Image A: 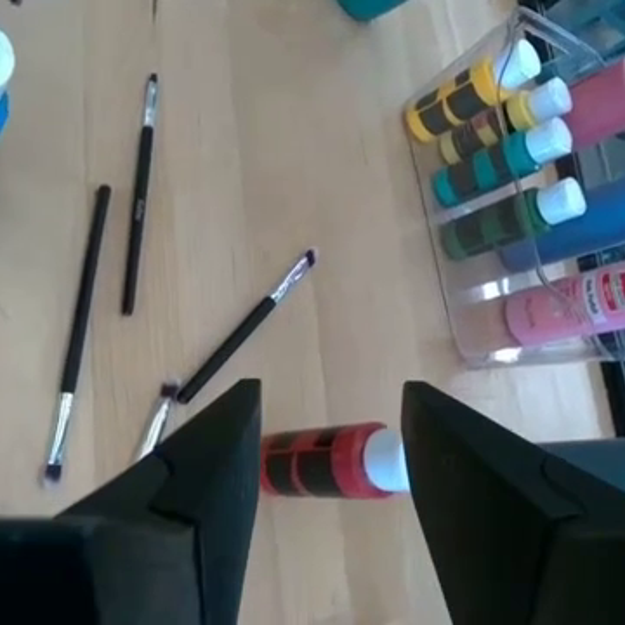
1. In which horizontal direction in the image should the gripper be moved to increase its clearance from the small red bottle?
left
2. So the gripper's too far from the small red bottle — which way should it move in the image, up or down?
down
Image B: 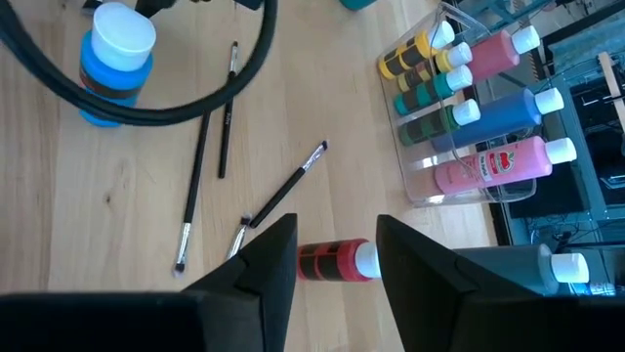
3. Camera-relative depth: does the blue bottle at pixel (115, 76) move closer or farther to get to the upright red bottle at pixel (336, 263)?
farther
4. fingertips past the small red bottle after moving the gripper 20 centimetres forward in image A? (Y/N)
Y
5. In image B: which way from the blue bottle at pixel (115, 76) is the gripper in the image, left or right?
right
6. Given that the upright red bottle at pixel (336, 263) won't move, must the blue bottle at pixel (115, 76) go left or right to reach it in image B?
right
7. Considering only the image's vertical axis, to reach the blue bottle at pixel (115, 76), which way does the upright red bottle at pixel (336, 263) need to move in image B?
up
